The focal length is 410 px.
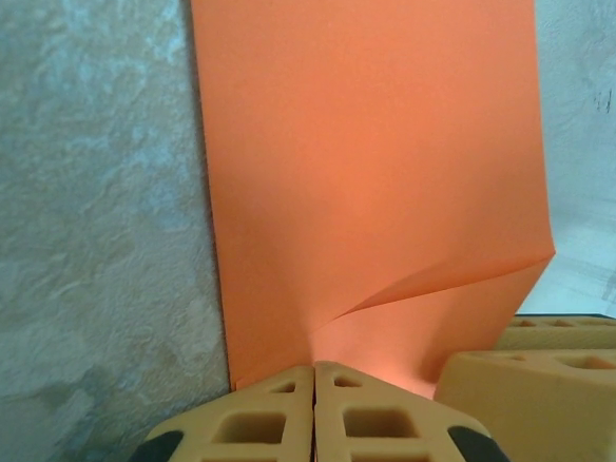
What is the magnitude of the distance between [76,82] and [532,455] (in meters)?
0.101

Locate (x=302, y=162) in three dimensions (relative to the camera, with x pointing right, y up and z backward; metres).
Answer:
(-0.001, 0.012, -0.076)

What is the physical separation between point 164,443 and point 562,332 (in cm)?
11.0

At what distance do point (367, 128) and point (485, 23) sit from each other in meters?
0.050

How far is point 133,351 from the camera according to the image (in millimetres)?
62

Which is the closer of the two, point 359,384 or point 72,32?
point 72,32

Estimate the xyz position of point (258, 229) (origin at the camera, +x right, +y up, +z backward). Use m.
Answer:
(-0.009, 0.000, -0.073)

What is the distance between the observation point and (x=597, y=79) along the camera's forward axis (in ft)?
0.593

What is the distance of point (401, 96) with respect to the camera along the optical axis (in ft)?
0.296

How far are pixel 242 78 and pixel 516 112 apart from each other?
103 millimetres

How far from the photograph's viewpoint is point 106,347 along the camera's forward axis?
59 mm

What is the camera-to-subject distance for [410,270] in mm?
111

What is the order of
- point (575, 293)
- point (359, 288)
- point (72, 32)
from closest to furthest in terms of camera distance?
point (72, 32) < point (359, 288) < point (575, 293)

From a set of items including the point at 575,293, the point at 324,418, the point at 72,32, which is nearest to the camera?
the point at 72,32

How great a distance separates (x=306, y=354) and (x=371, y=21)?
0.069 meters

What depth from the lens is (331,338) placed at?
0.094 metres

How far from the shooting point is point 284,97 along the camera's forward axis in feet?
0.227

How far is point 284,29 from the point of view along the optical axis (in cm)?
6.5

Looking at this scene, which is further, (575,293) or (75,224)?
(575,293)

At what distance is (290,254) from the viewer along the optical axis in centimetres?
7.9

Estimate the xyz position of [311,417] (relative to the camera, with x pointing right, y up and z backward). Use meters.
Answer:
(0.001, -0.031, -0.069)

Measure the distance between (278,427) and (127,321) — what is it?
3.2cm

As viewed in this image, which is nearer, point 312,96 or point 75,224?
point 75,224
